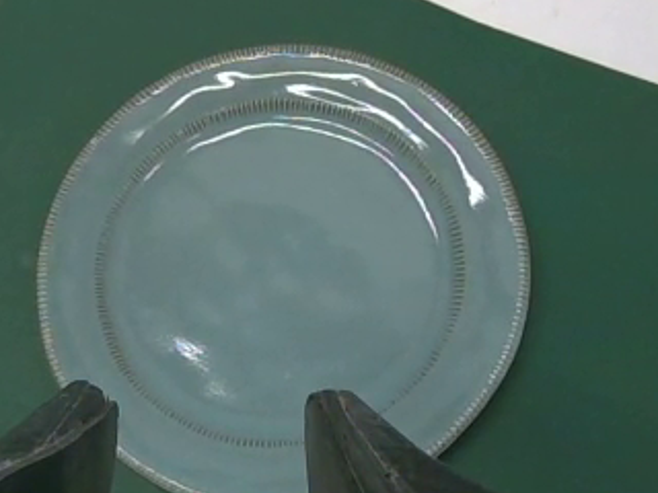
(1) between the spot at [369, 477] and the spot at [52, 66] which is further from camera
Tell me briefly.
Solution: The spot at [52, 66] is the more distant one.
(2) Find the depth of the spot at [434, 74]. Tell me briefly.
Solution: 41.6cm or so.
(3) How far does the camera sit from the spot at [44, 364]? Tell me briefly.
Solution: Estimated at 36.8cm.
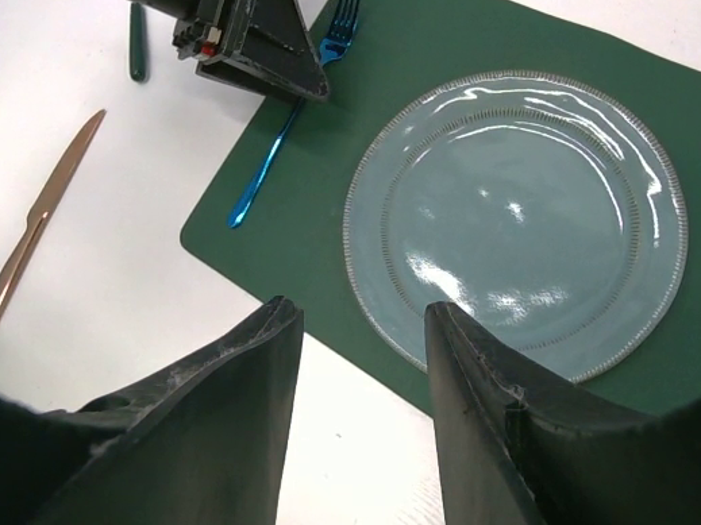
(4) between the spot at [110, 371] and the spot at [673, 107] which is further from camera
Tell me briefly.
Solution: The spot at [110, 371] is the more distant one.
(5) Find the depth of the spot at [204, 24]. Tell me briefly.
Solution: 33.1cm or so.
(6) How far does the camera sit from the spot at [503, 176]? Tell me briefly.
Solution: Estimated at 36.8cm.
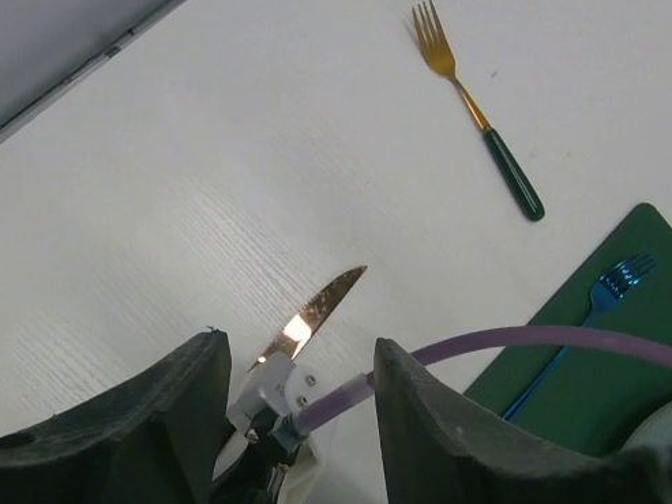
(7) between the spot at [62, 146] and the spot at [109, 435] which is further from camera
Tell me briefly.
Solution: The spot at [62, 146] is the more distant one.
(8) Find the depth of the spot at [376, 61]. Tell me briefly.
Solution: 42.4cm or so.
(9) How far does the camera sit from the spot at [132, 323]? Tell me briefly.
Solution: Estimated at 35.4cm.
